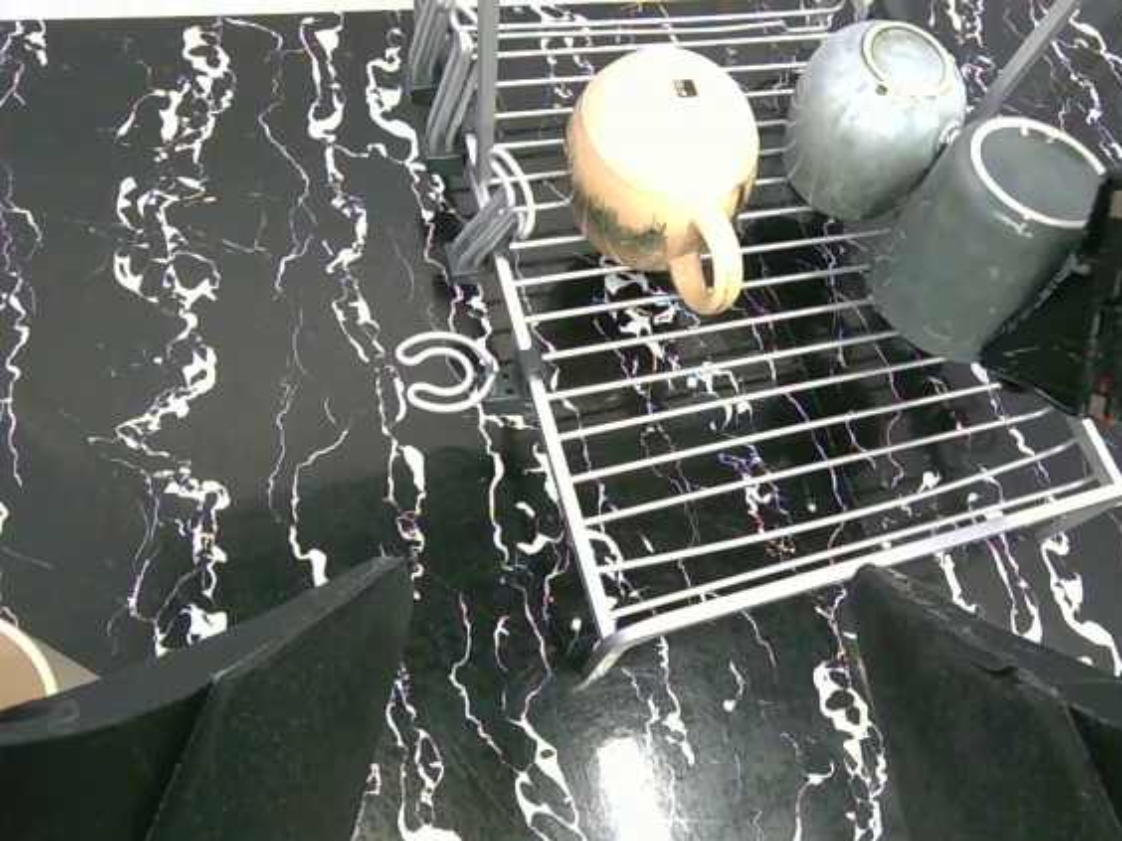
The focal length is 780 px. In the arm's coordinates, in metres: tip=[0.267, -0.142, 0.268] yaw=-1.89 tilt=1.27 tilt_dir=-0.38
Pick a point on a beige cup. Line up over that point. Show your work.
Beige cup: pixel (36, 671)
Spot straight below the gripper: (531, 722)
Error right in the picture ≈ -0.163 m
Error up in the picture ≈ -0.002 m
Picture right, in the arm's axes = (cos(yaw), sin(yaw)) = (cos(-1.89), sin(-1.89)) = (-0.314, -0.949)
Picture up, in the arm's axes = (-sin(yaw), cos(yaw)) = (0.949, -0.314)
Move = error right × picture right + error up × picture up = -0.163 × (-0.314, -0.949) + (-0.002) × (0.949, -0.314) = (0.049, 0.155) m
Target = tip + move = (0.267, -0.142) + (0.049, 0.155) = (0.316, 0.013) m
Distance to move = √(0.049² + 0.155²) = 0.163 m
Lined up to begin with (within 0.02 m)? 0.163 ≥ 0.02, so no
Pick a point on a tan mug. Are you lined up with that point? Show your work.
Tan mug: pixel (661, 134)
Spot straight below the gripper: (531, 722)
Error right in the picture ≈ 0.036 m
Error up in the picture ≈ 0.257 m
Picture right, in the arm's axes = (cos(yaw), sin(yaw)) = (cos(-1.89), sin(-1.89)) = (-0.314, -0.949)
Picture up, in the arm's axes = (-sin(yaw), cos(yaw)) = (0.949, -0.314)
Move = error right × picture right + error up × picture up = 0.036 × (-0.314, -0.949) + 0.257 × (0.949, -0.314) = (0.233, -0.115) m
Target = tip + move = (0.267, -0.142) + (0.233, -0.115) = (0.500, -0.257) m
Distance to move = √(0.233² + (-0.115)²) = 0.260 m
Lined up (within 0.02 m)? 0.260 ≥ 0.02, so no
